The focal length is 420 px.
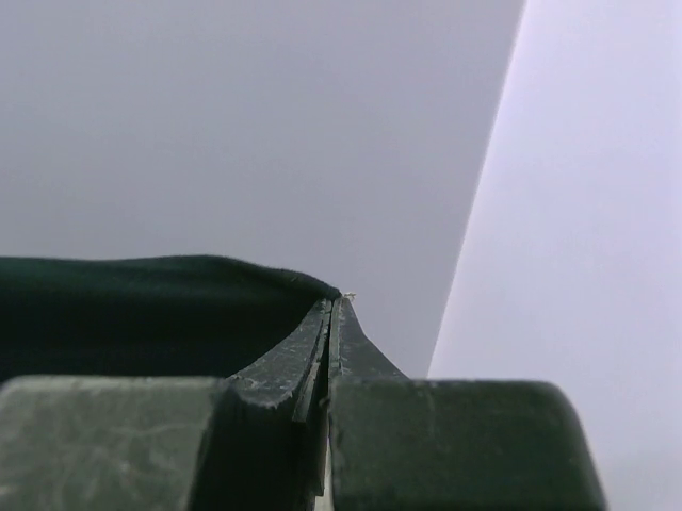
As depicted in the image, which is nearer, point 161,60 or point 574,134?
point 574,134

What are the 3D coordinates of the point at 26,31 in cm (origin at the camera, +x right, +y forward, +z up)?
(-43.0, 55.2, 29.5)

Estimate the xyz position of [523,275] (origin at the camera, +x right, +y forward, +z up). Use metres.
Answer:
(0.225, 0.539, -0.028)

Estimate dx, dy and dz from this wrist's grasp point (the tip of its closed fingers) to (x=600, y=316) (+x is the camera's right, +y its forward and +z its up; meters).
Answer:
(0.247, 0.251, -0.043)

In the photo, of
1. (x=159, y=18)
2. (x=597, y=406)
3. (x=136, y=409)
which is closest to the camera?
(x=136, y=409)

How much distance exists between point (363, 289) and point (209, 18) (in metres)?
0.487

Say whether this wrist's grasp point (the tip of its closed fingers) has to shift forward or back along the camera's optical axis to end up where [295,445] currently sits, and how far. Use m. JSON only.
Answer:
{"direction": "back", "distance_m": 0.093}

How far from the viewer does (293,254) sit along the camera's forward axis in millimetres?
734

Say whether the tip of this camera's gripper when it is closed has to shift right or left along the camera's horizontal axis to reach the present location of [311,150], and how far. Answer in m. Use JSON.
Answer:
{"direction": "left", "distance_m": 0.053}

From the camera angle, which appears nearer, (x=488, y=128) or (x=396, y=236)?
(x=488, y=128)

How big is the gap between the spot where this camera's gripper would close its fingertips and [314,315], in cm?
2.7

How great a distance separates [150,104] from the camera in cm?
60.7

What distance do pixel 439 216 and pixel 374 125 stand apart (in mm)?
190

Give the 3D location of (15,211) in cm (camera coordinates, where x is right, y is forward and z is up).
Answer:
(-54.8, 68.0, 6.9)

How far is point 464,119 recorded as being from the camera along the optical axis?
0.639 metres

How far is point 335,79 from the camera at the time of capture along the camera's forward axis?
0.606 m

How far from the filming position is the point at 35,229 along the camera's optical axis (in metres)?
0.693

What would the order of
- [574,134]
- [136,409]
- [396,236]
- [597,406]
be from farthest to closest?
[396,236]
[574,134]
[597,406]
[136,409]

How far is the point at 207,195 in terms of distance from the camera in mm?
678

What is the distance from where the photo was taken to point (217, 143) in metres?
0.641

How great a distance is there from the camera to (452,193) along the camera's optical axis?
0.692 meters

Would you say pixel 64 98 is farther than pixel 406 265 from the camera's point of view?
No

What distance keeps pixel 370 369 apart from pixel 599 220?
1.398ft

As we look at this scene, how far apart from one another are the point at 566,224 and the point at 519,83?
259 millimetres

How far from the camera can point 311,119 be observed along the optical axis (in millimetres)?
630

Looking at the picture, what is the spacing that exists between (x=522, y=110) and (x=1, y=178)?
0.801 metres

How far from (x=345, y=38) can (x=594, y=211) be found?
394 millimetres
